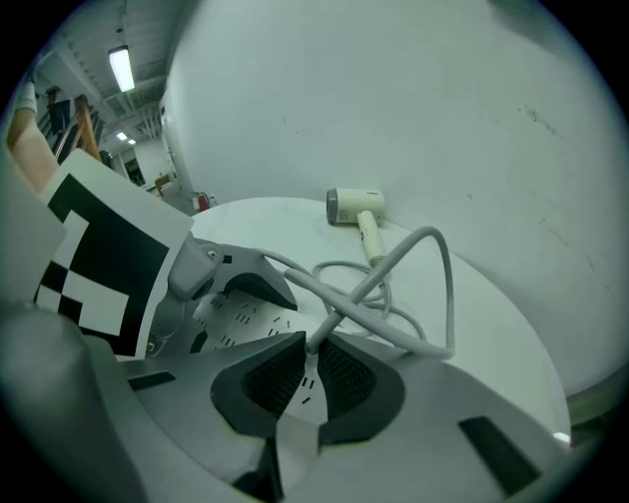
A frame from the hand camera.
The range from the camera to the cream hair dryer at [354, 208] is 29.2 centimetres.
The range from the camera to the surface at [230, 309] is 14.9 centimetres.
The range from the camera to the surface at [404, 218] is 31.5 centimetres.
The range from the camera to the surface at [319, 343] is 9.5 centimetres.
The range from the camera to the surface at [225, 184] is 92.8 centimetres.
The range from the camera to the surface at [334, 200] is 29.0 centimetres.
